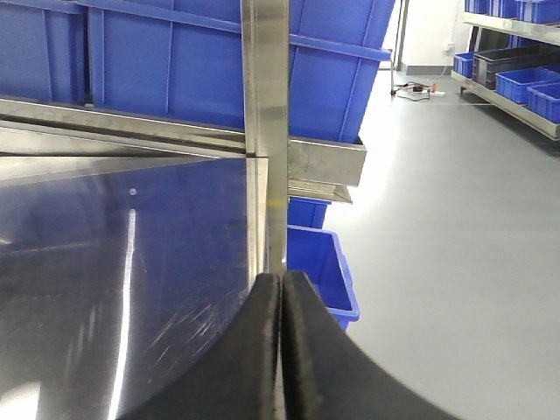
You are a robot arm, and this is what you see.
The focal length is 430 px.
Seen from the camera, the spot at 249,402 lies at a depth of 0.061 m.
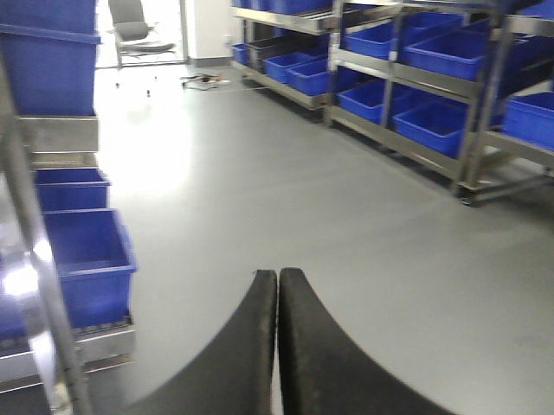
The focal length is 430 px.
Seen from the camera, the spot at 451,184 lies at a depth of 2.446 m.
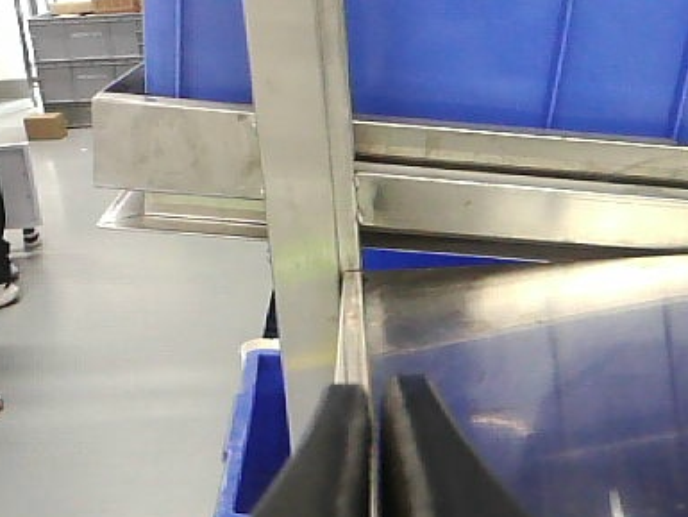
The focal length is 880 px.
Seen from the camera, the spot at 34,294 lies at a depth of 2.474 m.
